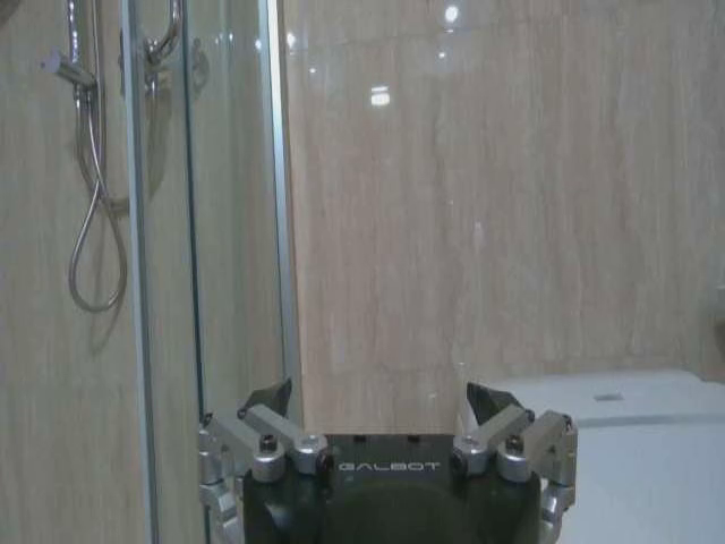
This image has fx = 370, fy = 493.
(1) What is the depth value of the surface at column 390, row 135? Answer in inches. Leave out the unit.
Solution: 33.6
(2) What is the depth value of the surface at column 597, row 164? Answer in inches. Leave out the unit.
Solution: 31.5
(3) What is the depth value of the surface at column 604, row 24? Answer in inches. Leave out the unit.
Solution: 32.3
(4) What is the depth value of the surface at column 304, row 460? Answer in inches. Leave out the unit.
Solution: 4.7
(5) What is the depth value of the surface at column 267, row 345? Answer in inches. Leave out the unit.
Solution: 29.7
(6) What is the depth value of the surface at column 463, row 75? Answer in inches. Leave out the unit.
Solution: 33.4
